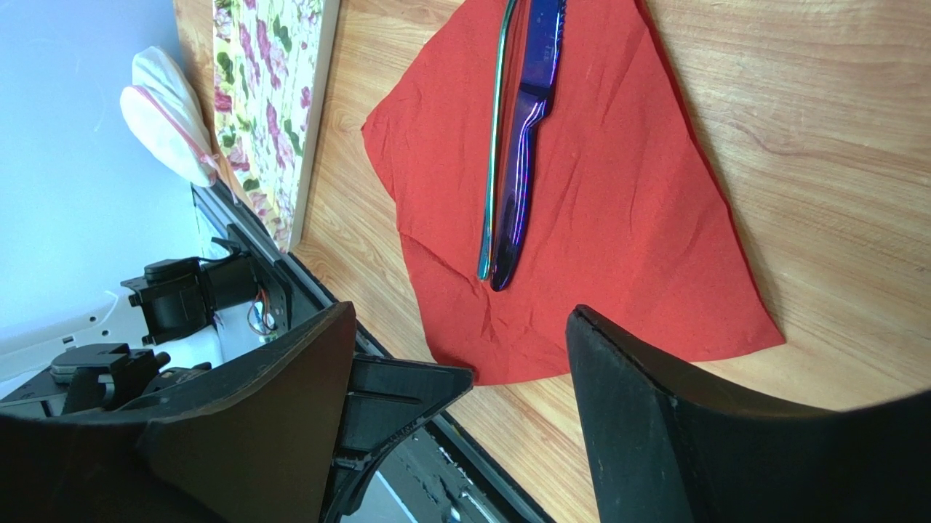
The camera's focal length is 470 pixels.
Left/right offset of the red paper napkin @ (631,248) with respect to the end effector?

My estimate is 7.5 centimetres to the right.

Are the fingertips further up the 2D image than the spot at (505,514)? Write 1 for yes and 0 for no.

1.

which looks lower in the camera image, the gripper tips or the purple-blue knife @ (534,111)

In the camera image, the gripper tips appear lower than the purple-blue knife @ (534,111).

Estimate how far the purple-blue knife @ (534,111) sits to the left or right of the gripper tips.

3.5 centimetres to the right.

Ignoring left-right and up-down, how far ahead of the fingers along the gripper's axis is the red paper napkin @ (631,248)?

Approx. 5.1 centimetres.

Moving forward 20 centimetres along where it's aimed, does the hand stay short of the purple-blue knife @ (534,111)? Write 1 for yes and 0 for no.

0

